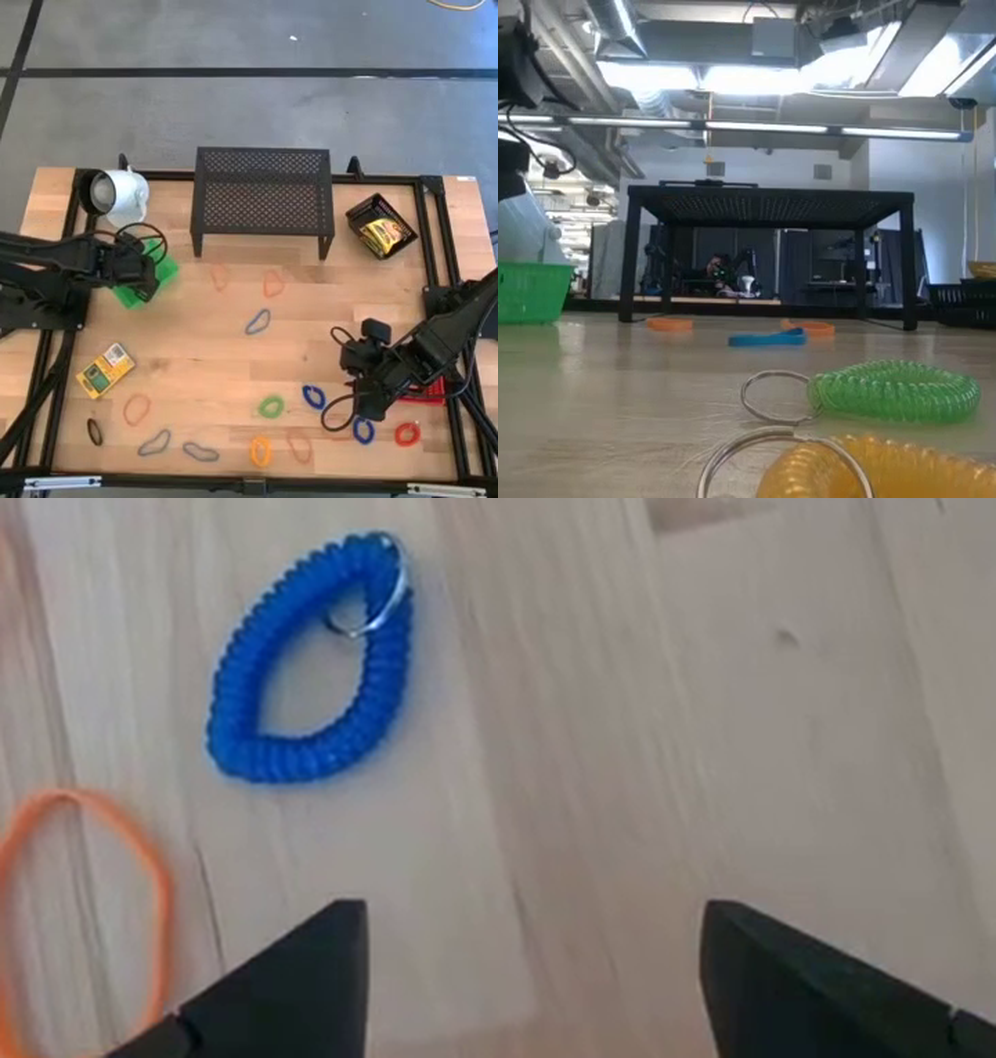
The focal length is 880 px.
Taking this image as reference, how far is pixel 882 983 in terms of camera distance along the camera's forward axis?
84 mm

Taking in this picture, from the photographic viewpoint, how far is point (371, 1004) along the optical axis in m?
0.19

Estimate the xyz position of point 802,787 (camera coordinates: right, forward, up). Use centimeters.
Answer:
(6.4, 19.1, -0.2)

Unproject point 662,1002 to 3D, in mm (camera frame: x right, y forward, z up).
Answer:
(35, 189, -48)

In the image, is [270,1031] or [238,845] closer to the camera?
[270,1031]

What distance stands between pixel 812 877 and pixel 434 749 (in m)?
0.09

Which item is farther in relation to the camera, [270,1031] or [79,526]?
[79,526]

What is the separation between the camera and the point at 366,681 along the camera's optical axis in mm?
192

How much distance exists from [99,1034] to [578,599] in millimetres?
146

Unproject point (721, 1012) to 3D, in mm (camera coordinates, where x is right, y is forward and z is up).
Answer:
(26, 102, -27)

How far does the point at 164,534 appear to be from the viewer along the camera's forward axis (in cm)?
20.3

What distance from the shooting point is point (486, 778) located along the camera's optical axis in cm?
19.5

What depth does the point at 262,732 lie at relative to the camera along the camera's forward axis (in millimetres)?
198

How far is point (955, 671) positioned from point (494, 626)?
9.9cm

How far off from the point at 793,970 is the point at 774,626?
12.3 centimetres

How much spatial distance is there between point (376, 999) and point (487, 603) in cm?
9.1

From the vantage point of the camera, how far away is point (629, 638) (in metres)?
0.20

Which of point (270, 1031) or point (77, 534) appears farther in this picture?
point (77, 534)

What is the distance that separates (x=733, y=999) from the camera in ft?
0.32

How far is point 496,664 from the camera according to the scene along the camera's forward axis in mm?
196

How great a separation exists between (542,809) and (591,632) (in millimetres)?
40
